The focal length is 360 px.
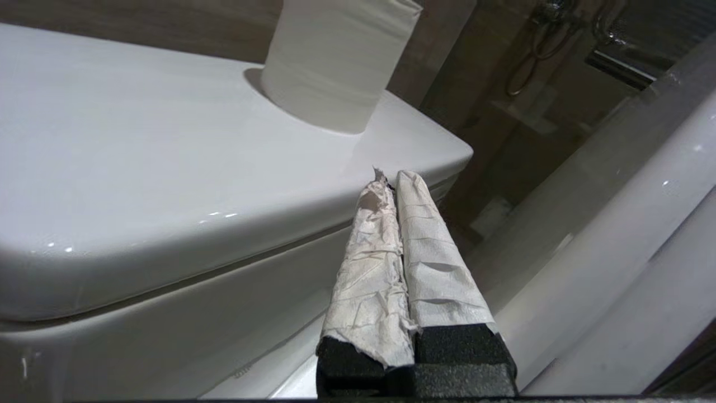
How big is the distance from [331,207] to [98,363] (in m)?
0.123

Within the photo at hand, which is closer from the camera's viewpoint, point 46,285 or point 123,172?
point 46,285

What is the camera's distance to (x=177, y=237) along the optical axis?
12.7cm

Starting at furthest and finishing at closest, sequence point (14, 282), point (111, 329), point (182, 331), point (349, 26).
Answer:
point (349, 26)
point (182, 331)
point (111, 329)
point (14, 282)

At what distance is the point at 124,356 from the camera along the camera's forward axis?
0.146 meters

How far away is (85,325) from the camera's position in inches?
4.75

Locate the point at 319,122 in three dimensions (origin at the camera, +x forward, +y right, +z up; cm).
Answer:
(26.1, -2.8, 6.1)

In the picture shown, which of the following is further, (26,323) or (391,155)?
(391,155)

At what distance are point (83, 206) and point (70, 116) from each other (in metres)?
0.061

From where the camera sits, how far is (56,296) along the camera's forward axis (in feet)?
0.333

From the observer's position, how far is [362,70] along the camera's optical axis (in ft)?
0.822

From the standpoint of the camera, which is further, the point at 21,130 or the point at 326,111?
the point at 326,111

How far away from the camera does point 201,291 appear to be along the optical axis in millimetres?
160

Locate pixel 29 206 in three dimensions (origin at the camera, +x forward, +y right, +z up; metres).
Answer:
(0.105, -0.097, 0.000)

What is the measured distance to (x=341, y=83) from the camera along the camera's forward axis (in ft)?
0.819

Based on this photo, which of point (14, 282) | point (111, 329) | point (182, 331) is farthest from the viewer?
point (182, 331)

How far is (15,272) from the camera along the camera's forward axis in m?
0.095

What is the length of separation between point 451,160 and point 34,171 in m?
0.295

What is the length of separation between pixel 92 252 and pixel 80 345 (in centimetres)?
4.2

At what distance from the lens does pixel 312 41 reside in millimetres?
226

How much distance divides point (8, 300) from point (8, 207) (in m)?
0.027

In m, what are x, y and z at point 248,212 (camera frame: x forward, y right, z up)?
(0.154, -0.047, -0.002)

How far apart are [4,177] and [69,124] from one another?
0.141 feet
